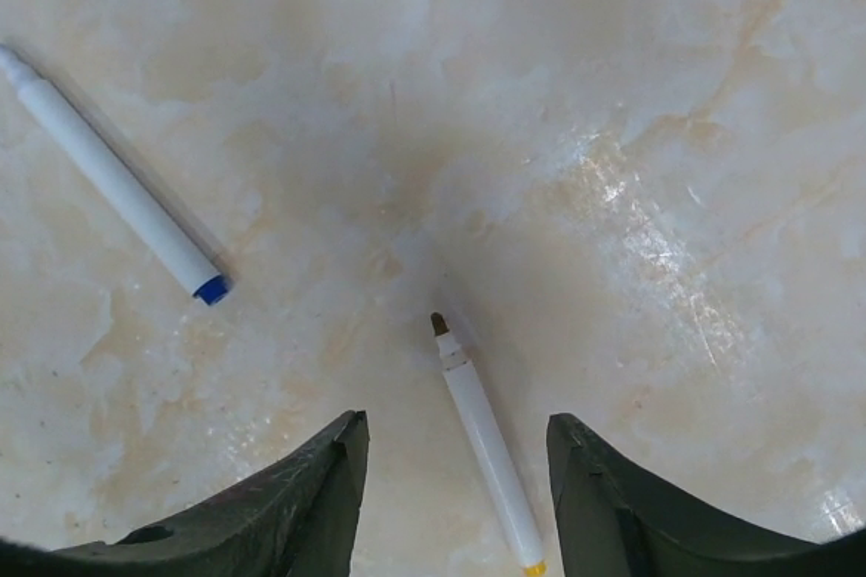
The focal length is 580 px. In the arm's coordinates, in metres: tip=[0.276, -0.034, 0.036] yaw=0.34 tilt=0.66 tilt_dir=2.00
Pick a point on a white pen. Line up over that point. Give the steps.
White pen: pixel (37, 95)
Spot straight below the gripper: (465, 397)
Error right in the image ≈ -0.113 m
Error up in the image ≈ 0.082 m
Image right, in the arm's axes = (cos(yaw), sin(yaw)) = (cos(0.34), sin(0.34)) = (0.943, 0.333)
Image up, in the arm's axes = (-sin(yaw), cos(yaw)) = (-0.333, 0.943)
Move = error right · image right + error up · image up = -0.113 · (0.943, 0.333) + 0.082 · (-0.333, 0.943) = (-0.134, 0.040) m
New position = tip + move = (0.276, -0.034) + (-0.134, 0.040) = (0.142, 0.006) m
Distance to move = √((-0.134)² + 0.040²) = 0.140 m
Lined up already (within 0.02 m)? 0.140 ≥ 0.02, so no
